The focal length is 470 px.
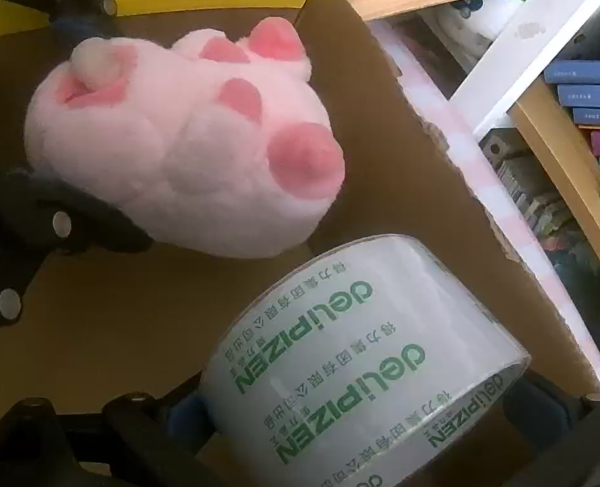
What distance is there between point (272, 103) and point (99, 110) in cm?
5.0

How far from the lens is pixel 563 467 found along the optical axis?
0.196 feet

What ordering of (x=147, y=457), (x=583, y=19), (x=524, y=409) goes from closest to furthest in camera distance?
1. (x=147, y=457)
2. (x=524, y=409)
3. (x=583, y=19)

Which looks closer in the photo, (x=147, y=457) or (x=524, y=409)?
(x=147, y=457)

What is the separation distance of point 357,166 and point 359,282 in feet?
0.343

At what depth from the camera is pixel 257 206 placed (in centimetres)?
13.5

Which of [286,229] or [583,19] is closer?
[286,229]

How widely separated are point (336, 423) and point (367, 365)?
0.012 meters

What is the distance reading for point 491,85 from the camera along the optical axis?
33.8 cm

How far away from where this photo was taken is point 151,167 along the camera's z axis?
0.411 ft

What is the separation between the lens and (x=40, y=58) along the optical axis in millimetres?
159

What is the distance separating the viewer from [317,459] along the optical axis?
3.22 inches

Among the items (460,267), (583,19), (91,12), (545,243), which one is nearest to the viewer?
(91,12)

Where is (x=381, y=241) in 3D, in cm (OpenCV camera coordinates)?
(1.8, -0.1, 10.6)

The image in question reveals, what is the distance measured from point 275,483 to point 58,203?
0.288 feet

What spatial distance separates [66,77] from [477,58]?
41.4 cm

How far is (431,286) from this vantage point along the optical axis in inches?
3.87

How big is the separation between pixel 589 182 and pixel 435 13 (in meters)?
0.227

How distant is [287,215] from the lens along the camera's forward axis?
5.43 inches

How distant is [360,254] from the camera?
0.332 feet

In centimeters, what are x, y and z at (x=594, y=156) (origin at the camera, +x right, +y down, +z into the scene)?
(24.8, -7.8, 34.4)

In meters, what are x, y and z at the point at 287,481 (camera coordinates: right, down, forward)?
(-0.004, 0.046, 0.085)
